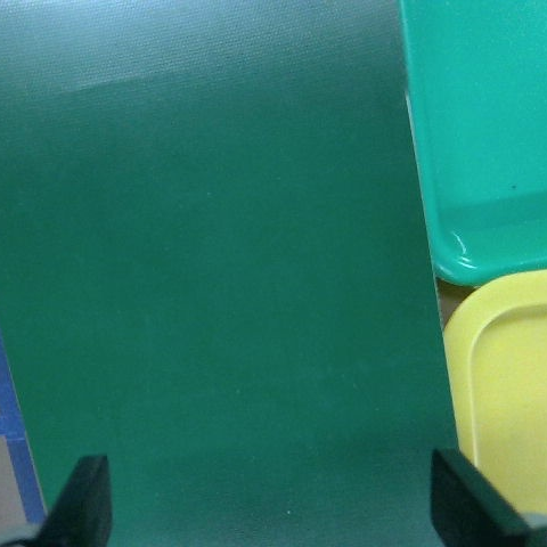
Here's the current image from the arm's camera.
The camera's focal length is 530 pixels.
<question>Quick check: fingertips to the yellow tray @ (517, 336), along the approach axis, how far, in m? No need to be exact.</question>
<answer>0.09 meters</answer>
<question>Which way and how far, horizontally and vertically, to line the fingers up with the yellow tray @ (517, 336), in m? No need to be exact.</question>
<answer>right by 0.12 meters, up by 0.02 meters</answer>
